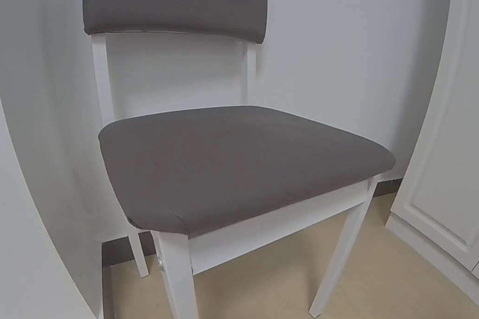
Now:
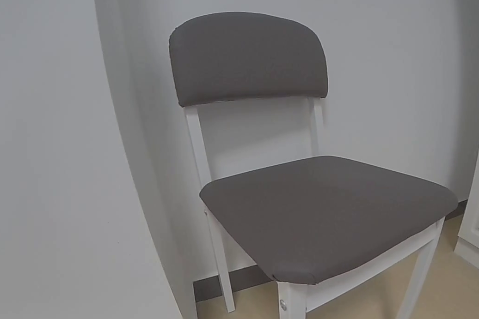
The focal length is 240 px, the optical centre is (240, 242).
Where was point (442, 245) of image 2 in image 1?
[372, 216]
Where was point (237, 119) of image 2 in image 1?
[157, 58]
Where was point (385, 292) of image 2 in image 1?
[311, 261]
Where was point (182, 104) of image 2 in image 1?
[88, 30]
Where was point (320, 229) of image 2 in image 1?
[213, 167]
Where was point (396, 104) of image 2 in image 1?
[340, 67]
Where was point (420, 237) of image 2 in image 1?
[347, 198]
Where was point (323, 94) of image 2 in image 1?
[260, 39]
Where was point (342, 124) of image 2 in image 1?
[279, 78]
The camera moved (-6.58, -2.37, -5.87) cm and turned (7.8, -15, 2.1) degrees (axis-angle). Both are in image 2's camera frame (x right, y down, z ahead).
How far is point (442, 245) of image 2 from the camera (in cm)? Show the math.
Match in image 1: (372, 216)
Lens distortion: too large to triangulate
Depth by eye ~ 88.3 cm
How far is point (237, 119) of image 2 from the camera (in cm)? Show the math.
Match in image 1: (157, 58)
Lens distortion: too large to triangulate
Depth by eye ~ 58.0 cm
